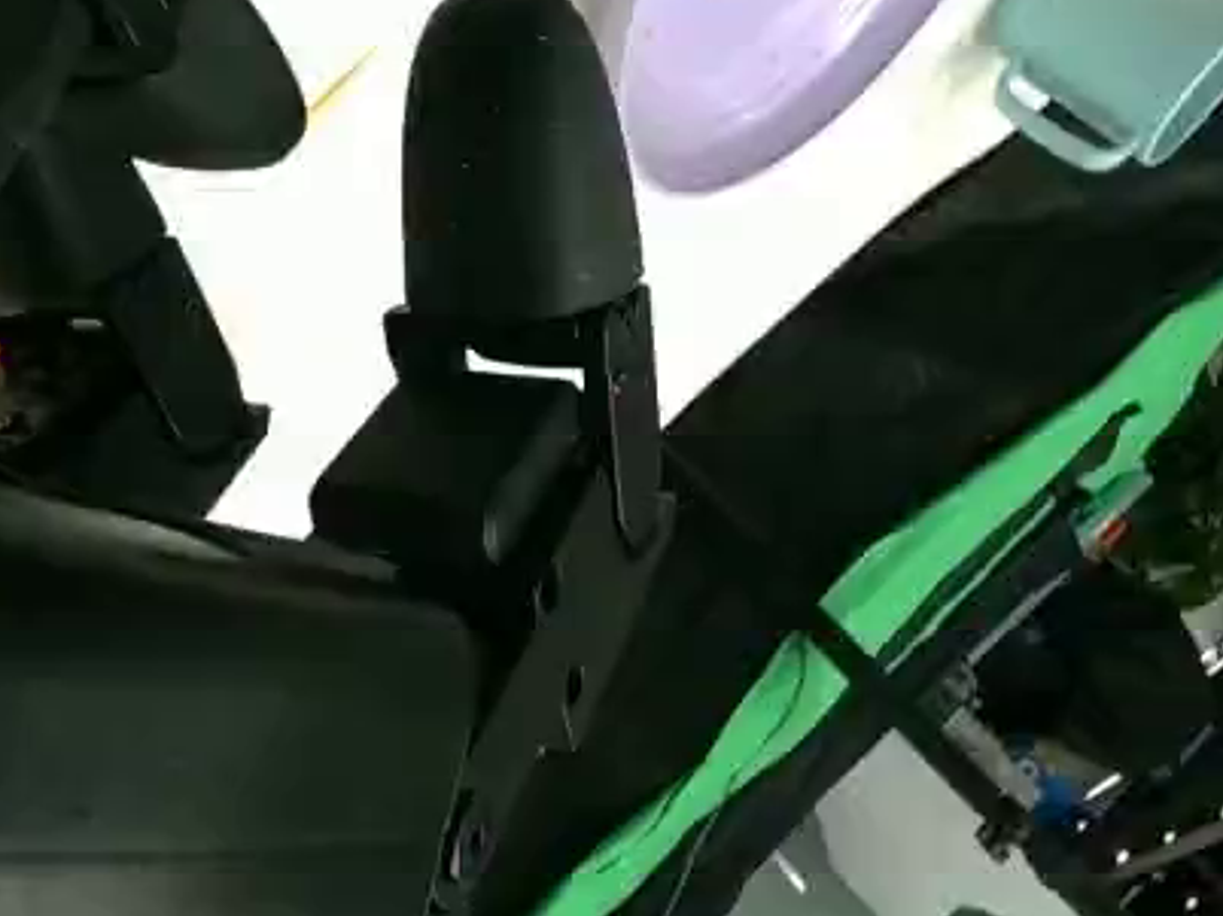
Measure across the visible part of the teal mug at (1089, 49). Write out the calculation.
Actual size ≈ 11.0 cm
Endpoints: (999, 4), (1212, 110)
Size in pixels = √((1212 - 999)² + (110 - 4)²) = 238 px
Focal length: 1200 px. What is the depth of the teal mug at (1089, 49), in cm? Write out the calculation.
Distance = focal length × actual size / size in pixels = 1200 × 11.0 / 238 = 55.5 cm
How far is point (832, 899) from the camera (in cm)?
160.6
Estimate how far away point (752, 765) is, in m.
0.93
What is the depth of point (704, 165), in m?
0.41
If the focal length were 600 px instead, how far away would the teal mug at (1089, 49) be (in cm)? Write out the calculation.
Distance = focal length × actual size / size in pixels = 600 × 11.0 / 238 = 27.7 cm
